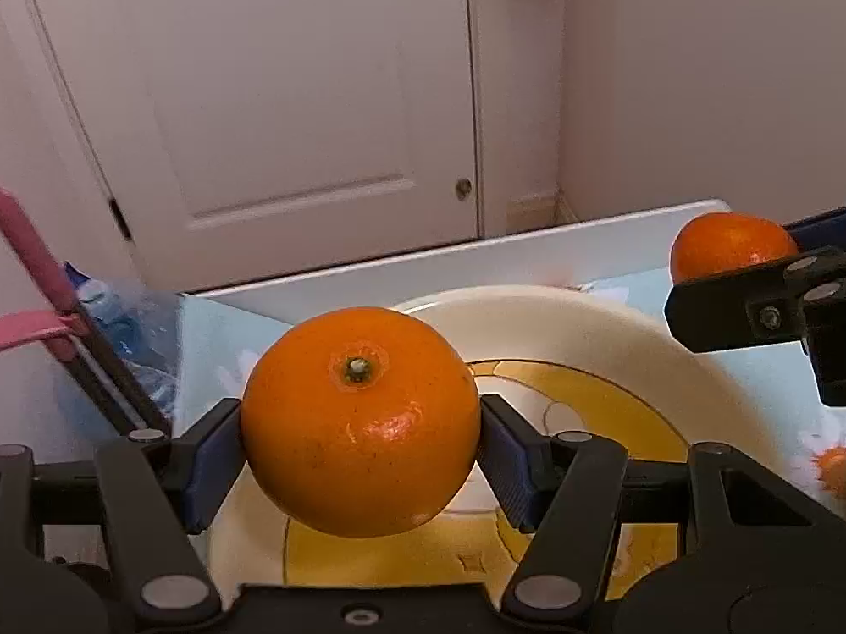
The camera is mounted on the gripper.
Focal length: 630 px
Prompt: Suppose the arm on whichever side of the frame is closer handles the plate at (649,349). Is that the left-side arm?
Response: no

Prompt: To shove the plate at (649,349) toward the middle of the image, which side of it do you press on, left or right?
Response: right

